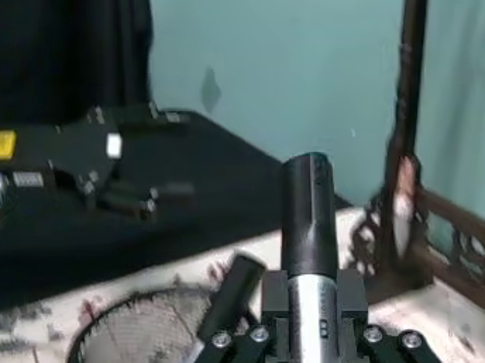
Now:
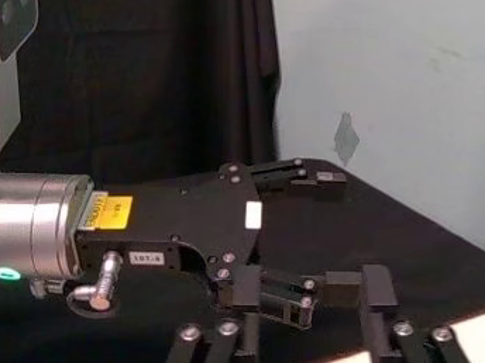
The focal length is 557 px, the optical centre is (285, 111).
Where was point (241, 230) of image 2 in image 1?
[104, 157]
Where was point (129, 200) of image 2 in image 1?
[12, 135]
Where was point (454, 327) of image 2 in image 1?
[279, 234]
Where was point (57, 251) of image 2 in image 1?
out of view
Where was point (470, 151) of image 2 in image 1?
[304, 101]
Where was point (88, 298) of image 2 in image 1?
out of view
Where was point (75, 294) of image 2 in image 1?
out of view
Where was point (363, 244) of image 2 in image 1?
[216, 177]
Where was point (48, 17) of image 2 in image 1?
out of view
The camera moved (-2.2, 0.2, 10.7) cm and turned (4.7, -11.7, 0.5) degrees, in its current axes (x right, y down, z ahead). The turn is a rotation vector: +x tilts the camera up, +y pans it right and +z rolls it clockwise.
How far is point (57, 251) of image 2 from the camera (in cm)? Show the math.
Same point in image 1: out of view, so can't triangulate
Estimated depth ≈ 28.3 cm
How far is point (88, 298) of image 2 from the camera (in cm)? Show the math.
Same point in image 1: out of view, so can't triangulate
Estimated depth ≈ 27.4 cm
